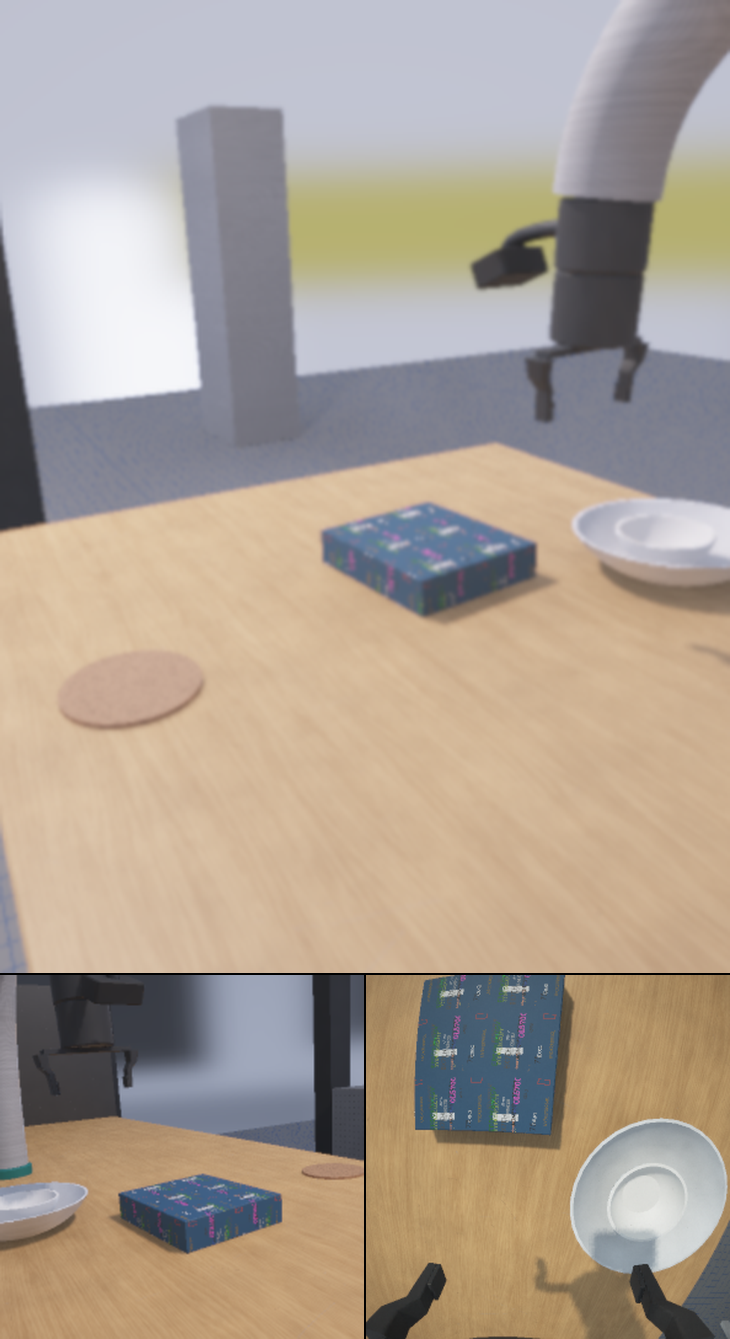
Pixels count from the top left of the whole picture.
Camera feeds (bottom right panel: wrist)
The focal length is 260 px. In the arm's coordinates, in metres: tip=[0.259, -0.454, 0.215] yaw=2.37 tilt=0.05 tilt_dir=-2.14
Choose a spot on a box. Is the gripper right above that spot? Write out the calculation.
Box: pixel (488, 1051)
Going straight down, the gripper lands at: (547, 1172)
Error right in the image ~ -0.047 m
Error up in the image ~ 0.120 m
Image right, in the arm's axes = (cos(yaw), sin(yaw)) = (cos(2.37), sin(2.37)) = (-0.717, 0.697)
Image up, in the arm's axes = (-sin(yaw), cos(yaw)) = (-0.697, -0.717)
Move = error right * image right + error up * image up = -0.047 * (-0.717, 0.697) + 0.120 * (-0.697, -0.717) = (-0.050, -0.119) m
Goal = tip + move = (0.259, -0.454) + (-0.050, -0.119) = (0.209, -0.573) m
Length of the move = sqrt((-0.050)**2 + (-0.119)**2) = 0.129 m
Lined up (within 0.02 m)? 0.129 >= 0.02, so no
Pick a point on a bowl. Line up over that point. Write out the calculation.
Bowl: pixel (633, 1151)
Going straight down, the gripper lands at: (547, 1172)
Error right in the image ~ 0.088 m
Error up in the image ~ 0.026 m
Image right, in the arm's axes = (cos(yaw), sin(yaw)) = (cos(2.37), sin(2.37)) = (-0.717, 0.697)
Image up, in the arm's axes = (-sin(yaw), cos(yaw)) = (-0.697, -0.717)
Move = error right * image right + error up * image up = 0.088 * (-0.717, 0.697) + 0.026 * (-0.697, -0.717) = (-0.081, 0.043) m
Goal = tip + move = (0.259, -0.454) + (-0.081, 0.043) = (0.178, -0.411) m
Length of the move = sqrt((-0.081)**2 + 0.043**2) = 0.092 m
Lined up before moving (within 0.02 m)? 0.092 >= 0.02, so no
